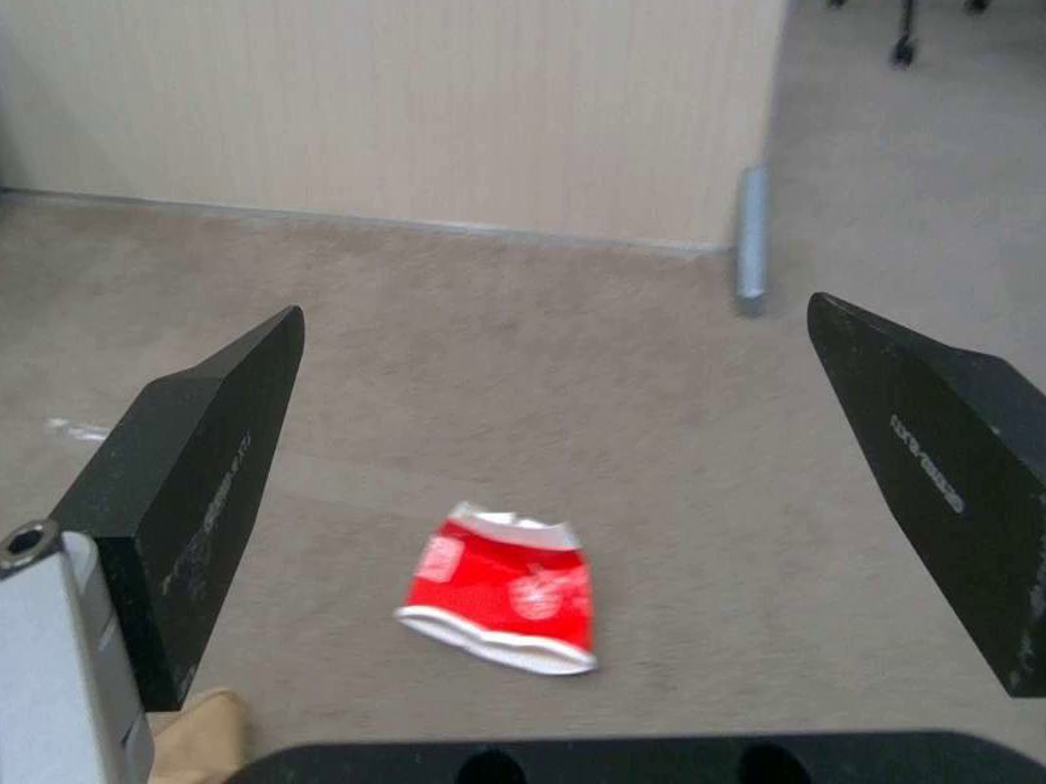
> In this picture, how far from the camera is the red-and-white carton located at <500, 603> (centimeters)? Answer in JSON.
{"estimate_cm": 55.1}
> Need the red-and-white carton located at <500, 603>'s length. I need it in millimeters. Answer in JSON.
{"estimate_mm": 159}
